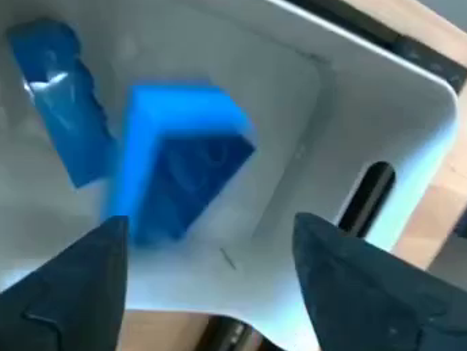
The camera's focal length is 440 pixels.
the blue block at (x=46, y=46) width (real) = 2.3 centimetres.
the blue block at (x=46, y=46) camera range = 16.2 centimetres.
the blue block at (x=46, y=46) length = 6.7 centimetres.
